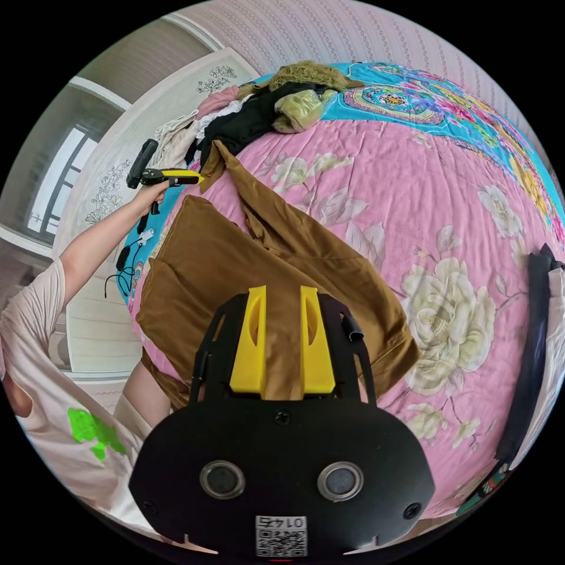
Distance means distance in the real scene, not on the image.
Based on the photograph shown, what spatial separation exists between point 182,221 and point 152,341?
41.2 cm

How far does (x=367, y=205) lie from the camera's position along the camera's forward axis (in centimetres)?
25.0

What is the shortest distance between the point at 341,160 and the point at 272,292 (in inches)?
12.64

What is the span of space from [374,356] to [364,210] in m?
0.245

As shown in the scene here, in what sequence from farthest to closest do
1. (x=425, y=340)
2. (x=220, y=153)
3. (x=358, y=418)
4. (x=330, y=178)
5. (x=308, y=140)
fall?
(x=220, y=153), (x=308, y=140), (x=330, y=178), (x=425, y=340), (x=358, y=418)

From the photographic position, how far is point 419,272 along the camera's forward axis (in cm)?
20.5

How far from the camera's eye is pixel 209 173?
446 millimetres

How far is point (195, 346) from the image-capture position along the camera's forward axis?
1.077 ft

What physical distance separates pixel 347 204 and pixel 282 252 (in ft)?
0.499

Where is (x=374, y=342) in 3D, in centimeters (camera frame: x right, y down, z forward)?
(13.7, 8.0, 21.4)

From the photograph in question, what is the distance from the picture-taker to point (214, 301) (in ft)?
1.073

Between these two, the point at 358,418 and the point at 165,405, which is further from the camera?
the point at 165,405

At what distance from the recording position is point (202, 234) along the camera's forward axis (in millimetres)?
402

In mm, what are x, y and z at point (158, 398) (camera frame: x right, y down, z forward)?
(-490, 434, 450)

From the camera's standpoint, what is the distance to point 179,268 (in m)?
0.415

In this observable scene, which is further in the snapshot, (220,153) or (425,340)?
(220,153)

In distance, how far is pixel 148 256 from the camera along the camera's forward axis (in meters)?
0.569

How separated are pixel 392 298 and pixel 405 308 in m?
0.035

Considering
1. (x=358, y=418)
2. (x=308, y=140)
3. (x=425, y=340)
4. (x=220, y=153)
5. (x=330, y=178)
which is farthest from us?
(x=220, y=153)

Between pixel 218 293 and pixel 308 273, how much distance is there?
19.3 cm

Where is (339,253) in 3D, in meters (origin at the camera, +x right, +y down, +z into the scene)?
(0.088, -0.054, 0.241)

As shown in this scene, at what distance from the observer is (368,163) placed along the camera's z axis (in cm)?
25.3

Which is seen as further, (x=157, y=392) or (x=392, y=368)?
(x=157, y=392)
